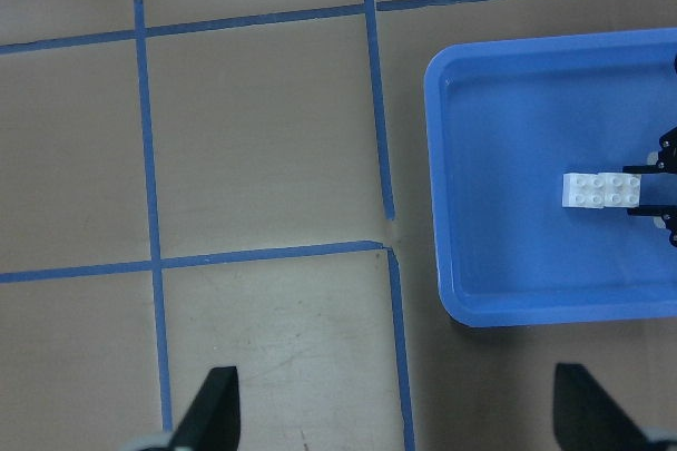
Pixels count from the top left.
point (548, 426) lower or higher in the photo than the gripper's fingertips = lower
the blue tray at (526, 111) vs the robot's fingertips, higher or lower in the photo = higher
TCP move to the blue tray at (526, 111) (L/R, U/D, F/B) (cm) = 15.3 to the right, 9.3 up, 36.2 forward
